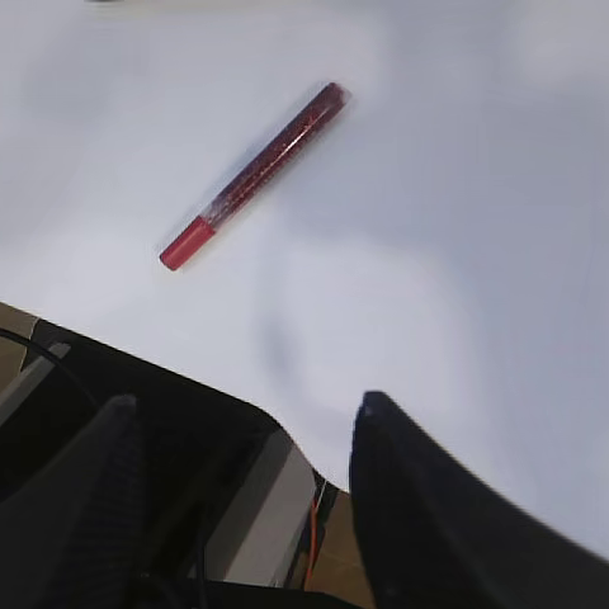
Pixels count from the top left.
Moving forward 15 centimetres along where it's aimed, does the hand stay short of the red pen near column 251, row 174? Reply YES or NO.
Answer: YES
